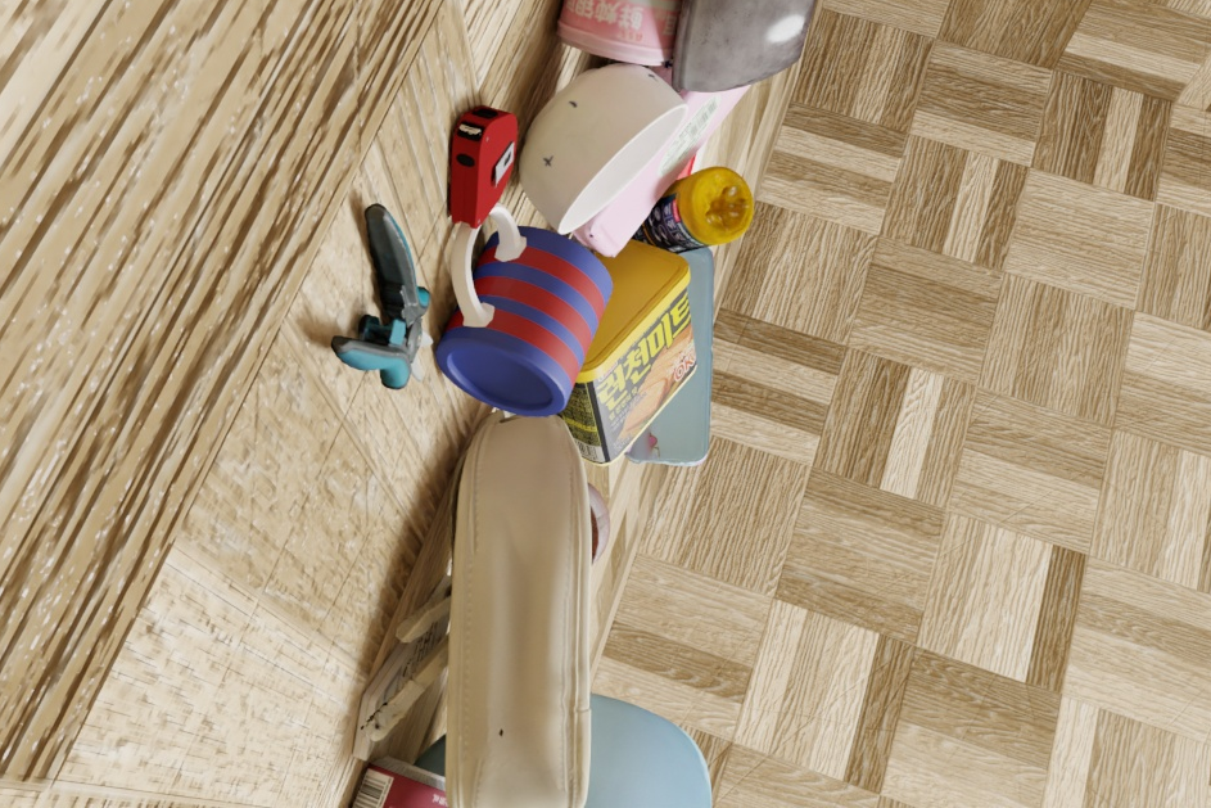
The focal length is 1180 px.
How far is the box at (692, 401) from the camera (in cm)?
98.8
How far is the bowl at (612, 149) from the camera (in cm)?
66.9
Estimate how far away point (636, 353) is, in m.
0.80
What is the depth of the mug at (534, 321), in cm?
62.6
